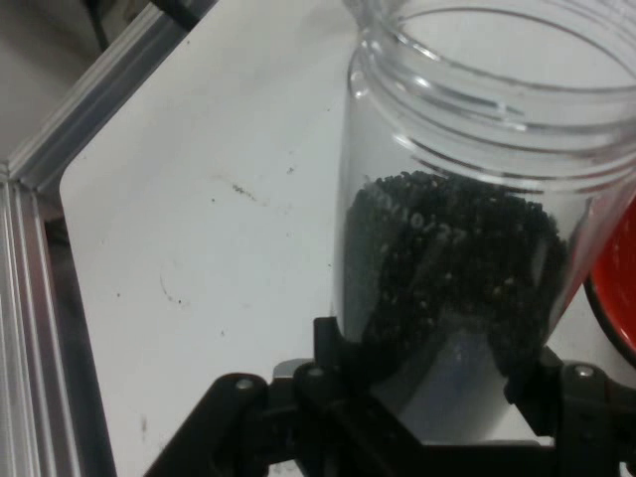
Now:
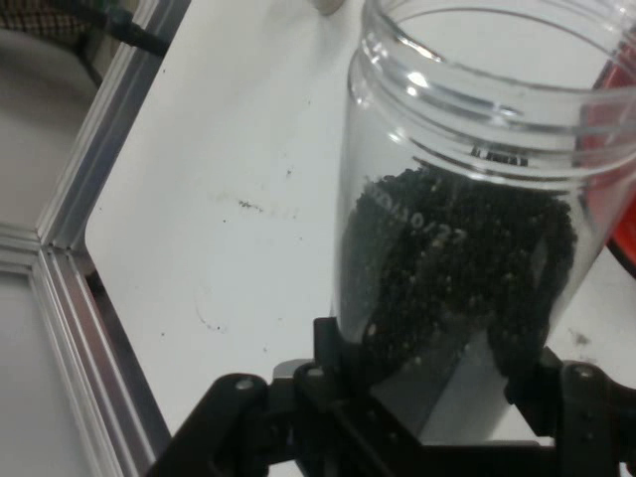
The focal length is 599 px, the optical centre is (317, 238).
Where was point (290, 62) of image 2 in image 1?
[319, 67]
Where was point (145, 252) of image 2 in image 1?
[121, 211]
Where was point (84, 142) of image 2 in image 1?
[83, 90]
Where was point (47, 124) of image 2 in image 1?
[42, 64]
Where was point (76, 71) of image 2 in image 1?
[84, 22]
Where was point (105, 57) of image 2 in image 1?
[118, 16]
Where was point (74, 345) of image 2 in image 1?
[16, 285]
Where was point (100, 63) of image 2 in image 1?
[110, 21]
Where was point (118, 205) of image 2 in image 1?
[105, 158]
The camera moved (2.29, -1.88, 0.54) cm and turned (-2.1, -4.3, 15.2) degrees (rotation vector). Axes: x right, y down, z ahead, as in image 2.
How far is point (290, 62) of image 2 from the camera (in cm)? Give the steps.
In image 1: (319, 67)
Lens distortion: small
Without the rotation = (319, 67) rotated by (2.1, 4.3, -15.2) degrees = (315, 43)
Disparity in x = 315 - 290 = 25 px
Pixels from centre = 315 - 317 = -2 px
Depth = (focal length * move right - pixels from centre * move ahead) / disparity = (599 * 2.29 - (-2) * 0.54) / 25 = (1371.71 - (-1.08)) / 25 = 1372.79 / 25 = 54.9 cm
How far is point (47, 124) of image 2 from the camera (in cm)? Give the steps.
In image 1: (42, 64)
Lens distortion: small
Without the rotation = (42, 64) rotated by (2.1, 4.3, -15.2) degrees = (55, 117)
Disparity in x = 55 - 47 = 8 px, too small to triangulate
Depth ~ 165.5 cm
